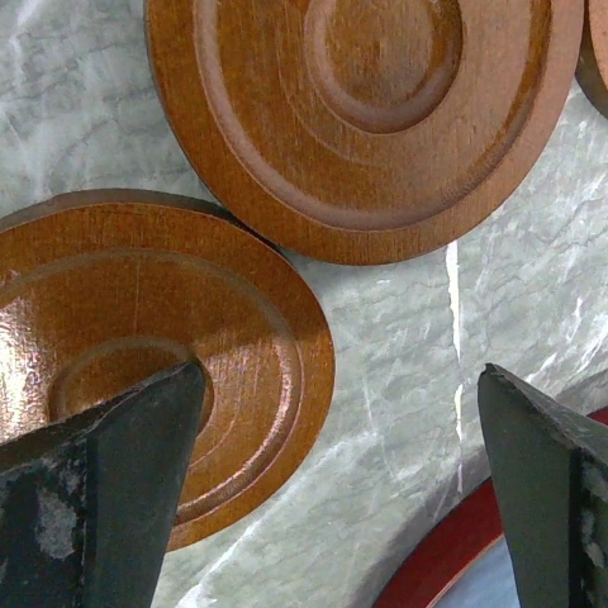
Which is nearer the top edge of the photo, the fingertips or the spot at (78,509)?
the fingertips
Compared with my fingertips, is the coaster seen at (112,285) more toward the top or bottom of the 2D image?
top
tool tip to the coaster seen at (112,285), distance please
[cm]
6.0 cm
